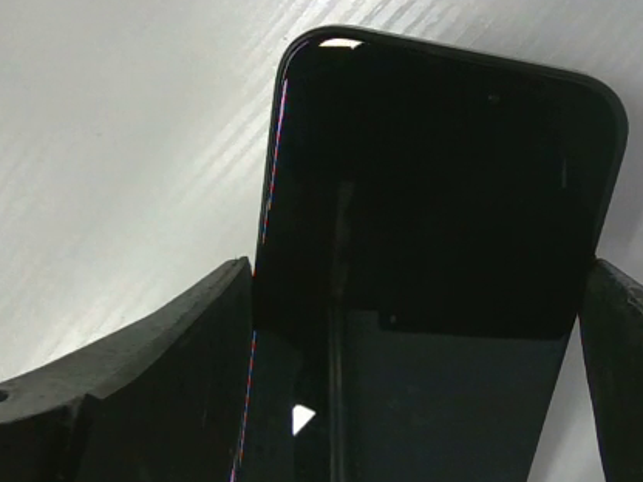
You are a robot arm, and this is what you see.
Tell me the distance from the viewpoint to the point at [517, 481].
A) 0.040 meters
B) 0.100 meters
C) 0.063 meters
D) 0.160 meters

D) 0.160 meters

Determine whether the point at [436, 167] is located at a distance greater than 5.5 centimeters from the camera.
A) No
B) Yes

B) Yes

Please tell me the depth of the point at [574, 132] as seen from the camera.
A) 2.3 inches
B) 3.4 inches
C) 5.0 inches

C) 5.0 inches

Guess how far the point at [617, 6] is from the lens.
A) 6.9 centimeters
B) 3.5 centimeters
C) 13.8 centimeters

C) 13.8 centimeters

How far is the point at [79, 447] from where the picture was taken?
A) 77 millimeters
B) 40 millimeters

A) 77 millimeters

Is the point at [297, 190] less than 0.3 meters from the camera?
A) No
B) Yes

B) Yes

